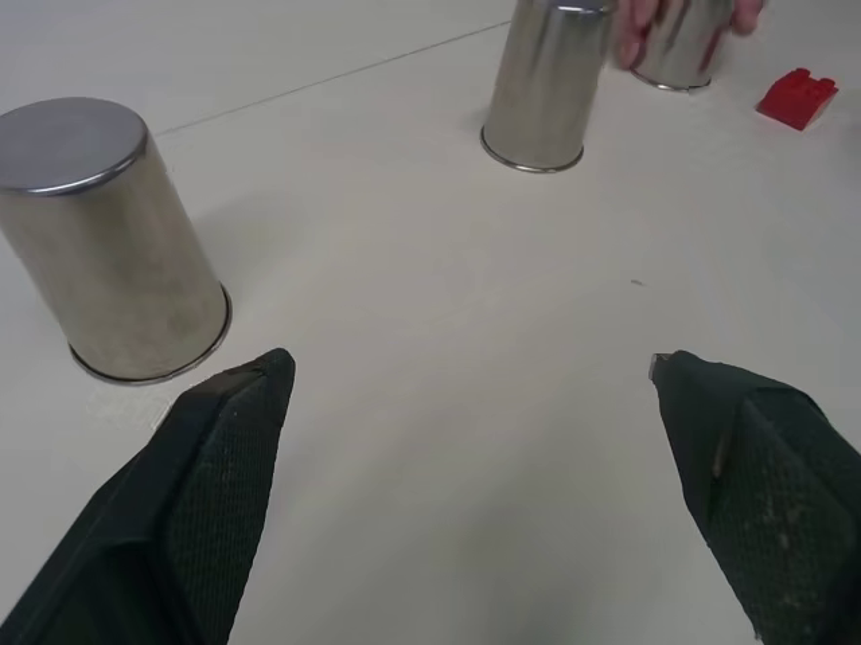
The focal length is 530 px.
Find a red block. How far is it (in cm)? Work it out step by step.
Position in the image: (797, 100)
Opposite edges: (777, 82), (818, 113)
Span in pixels = √((818 − 777)² + (113 − 82)²) = 51 px
Physical span ≈ 3.2 cm
Distance from the camera = focal length × physical span ÷ span in pixels = 530 × 3.2 ÷ 51 = 33.3 cm
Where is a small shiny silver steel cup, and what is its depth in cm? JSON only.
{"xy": [94, 221], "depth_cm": 14.6}
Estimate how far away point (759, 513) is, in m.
0.07
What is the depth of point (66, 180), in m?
0.14
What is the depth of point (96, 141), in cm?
14.8
